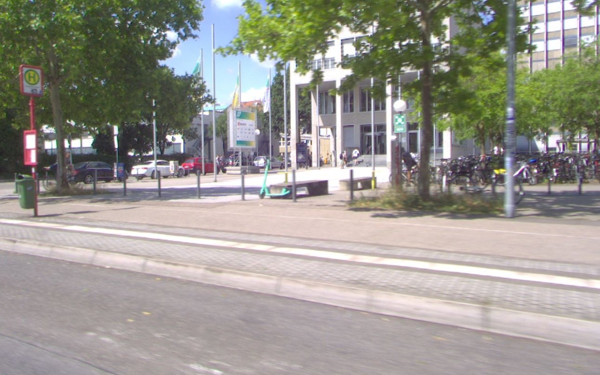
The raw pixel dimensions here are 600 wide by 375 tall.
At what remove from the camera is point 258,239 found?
6920mm

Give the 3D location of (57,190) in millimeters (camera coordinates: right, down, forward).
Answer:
(-9054, 113, 16352)

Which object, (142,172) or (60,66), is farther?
(142,172)

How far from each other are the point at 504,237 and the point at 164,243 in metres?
4.96

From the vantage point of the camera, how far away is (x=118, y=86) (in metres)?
14.8

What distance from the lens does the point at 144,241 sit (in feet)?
22.4

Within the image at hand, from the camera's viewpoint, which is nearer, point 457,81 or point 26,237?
point 26,237

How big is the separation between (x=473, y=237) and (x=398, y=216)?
2185 mm

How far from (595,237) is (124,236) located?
7.09 m

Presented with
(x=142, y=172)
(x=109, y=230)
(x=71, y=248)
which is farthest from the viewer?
(x=142, y=172)

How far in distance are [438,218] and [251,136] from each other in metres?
31.7

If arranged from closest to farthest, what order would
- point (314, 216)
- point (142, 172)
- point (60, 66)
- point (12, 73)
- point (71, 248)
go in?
point (71, 248) < point (314, 216) < point (60, 66) < point (12, 73) < point (142, 172)

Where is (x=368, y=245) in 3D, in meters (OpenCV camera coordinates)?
(0.95, 0.77, 6.47)

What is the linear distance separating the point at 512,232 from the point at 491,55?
17.0 feet

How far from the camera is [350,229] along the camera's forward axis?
7.71 m

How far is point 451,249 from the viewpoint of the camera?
20.1ft

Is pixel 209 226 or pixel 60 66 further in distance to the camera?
pixel 60 66

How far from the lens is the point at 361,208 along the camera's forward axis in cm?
1039

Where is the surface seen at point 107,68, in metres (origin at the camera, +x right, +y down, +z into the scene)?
(-6.31, -3.75, 14.35)

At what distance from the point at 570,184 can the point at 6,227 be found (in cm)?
2063

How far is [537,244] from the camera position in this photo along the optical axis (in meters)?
6.43

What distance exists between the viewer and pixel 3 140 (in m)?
36.2

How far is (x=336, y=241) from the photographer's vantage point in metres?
6.72
